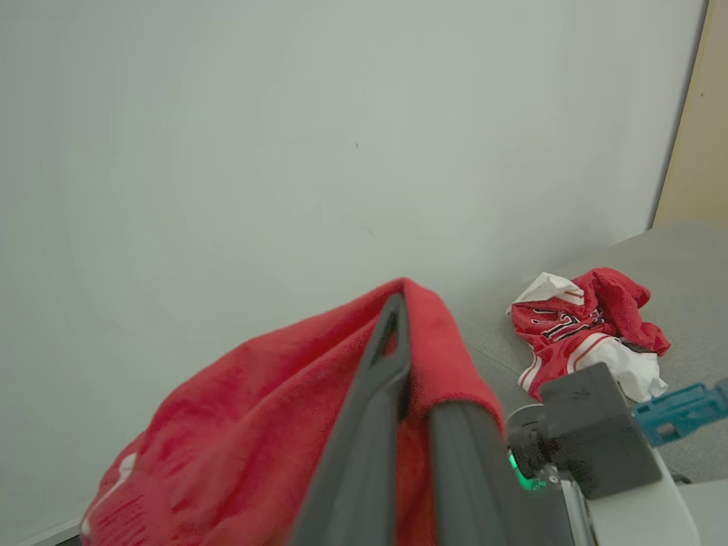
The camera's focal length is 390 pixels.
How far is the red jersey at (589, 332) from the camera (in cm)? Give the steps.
Physical size ≈ 20.0 cm
Endpoints: (515, 330), (665, 336)
Size in the image = √((665 − 515)² + (336 − 330)²) = 150 px
Depth = focal length × physical size ÷ size in the image = 390 × 20.0 ÷ 150 = 52.0 cm
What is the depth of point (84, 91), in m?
0.450
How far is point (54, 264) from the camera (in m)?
0.483
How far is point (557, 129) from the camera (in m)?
1.040
